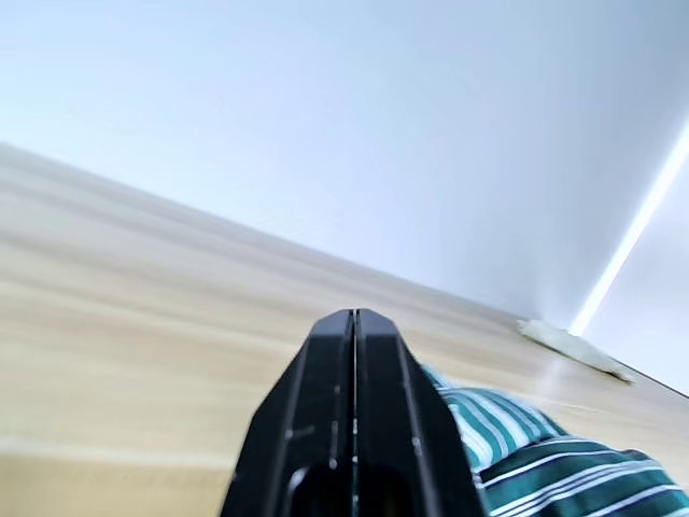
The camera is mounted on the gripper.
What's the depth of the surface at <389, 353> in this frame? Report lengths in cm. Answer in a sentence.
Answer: The distance from the camera to the surface at <389, 353> is 7.0 centimetres.
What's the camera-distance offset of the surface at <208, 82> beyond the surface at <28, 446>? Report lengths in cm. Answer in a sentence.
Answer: The distance from the camera to the surface at <208, 82> exceeds that to the surface at <28, 446> by 37.2 centimetres.
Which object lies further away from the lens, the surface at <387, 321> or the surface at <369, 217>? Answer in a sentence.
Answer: Between the surface at <387, 321> and the surface at <369, 217>, the one lying at greater depth is the surface at <369, 217>.
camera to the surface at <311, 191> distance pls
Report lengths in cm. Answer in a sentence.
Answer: Judging by eye, the surface at <311, 191> is 60.3 centimetres from the camera.
